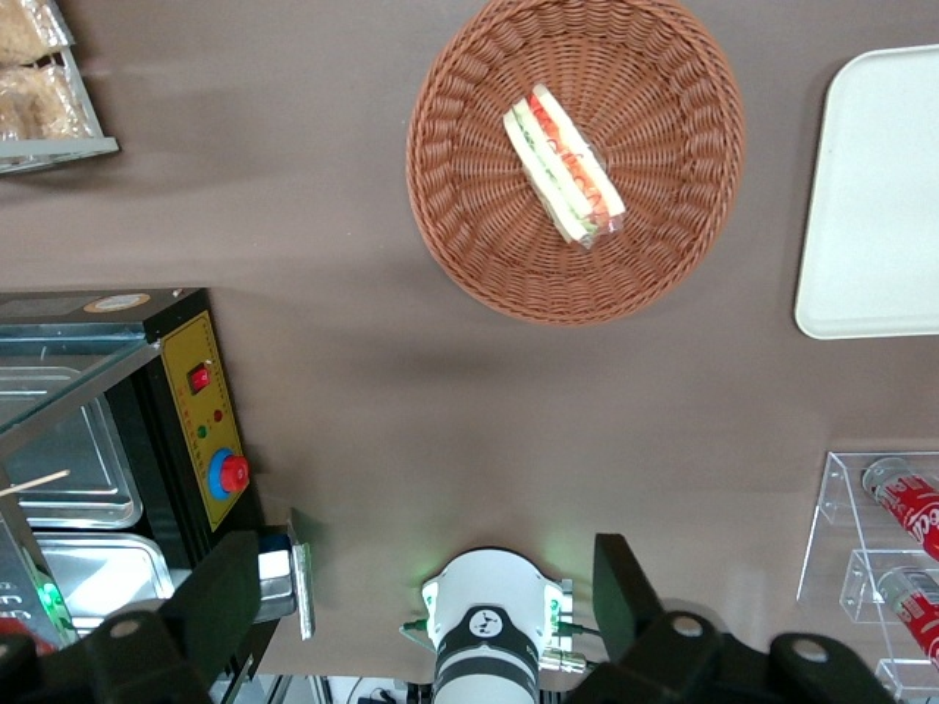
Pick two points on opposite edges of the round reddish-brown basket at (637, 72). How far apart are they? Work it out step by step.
Real size ≈ 29.1 cm
Edge pixels: (407, 162), (741, 162)
Apparent size = 741 - 407 = 334 px
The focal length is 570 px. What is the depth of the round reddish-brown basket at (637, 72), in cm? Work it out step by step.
Distance from the camera = focal length * real size / apparent size = 570 * 29.1 / 334 = 49.7 cm
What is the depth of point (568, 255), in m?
0.57
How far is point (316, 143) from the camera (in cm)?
56.2
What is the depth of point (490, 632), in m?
0.62
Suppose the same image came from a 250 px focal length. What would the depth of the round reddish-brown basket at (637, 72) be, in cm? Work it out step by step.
Distance from the camera = focal length * real size / apparent size = 250 * 29.1 / 334 = 21.8 cm
